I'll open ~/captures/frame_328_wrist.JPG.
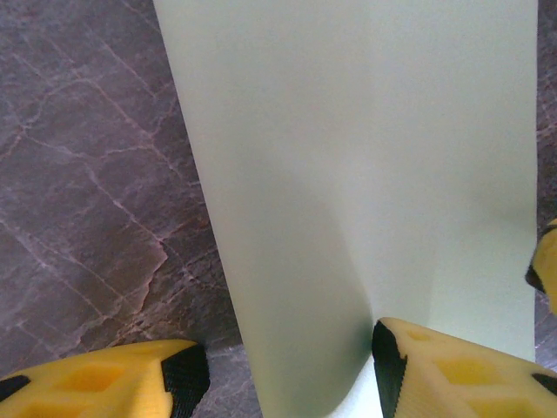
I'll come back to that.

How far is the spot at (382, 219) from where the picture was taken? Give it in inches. 3.4 in
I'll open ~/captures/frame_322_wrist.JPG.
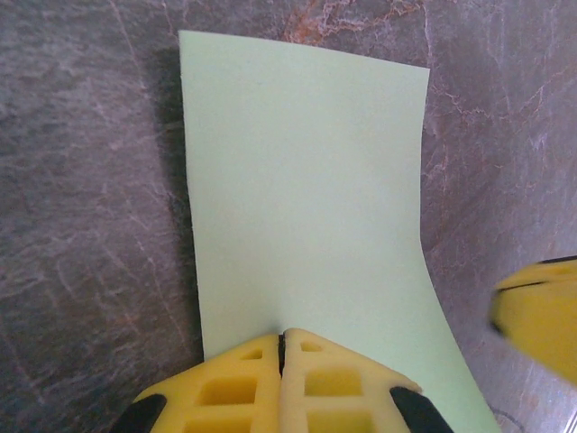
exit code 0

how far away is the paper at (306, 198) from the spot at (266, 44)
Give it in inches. 1.5 in
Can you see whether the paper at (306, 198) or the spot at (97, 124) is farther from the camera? the paper at (306, 198)
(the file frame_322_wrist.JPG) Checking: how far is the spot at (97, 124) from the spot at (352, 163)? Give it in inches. 2.7 in
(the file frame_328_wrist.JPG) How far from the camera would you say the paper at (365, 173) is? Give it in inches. 3.3 in
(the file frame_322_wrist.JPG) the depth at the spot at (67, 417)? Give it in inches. 2.5 in
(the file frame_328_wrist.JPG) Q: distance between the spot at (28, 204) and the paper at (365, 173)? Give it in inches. 3.0 in
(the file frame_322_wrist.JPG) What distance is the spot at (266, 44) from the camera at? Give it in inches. 3.1 in
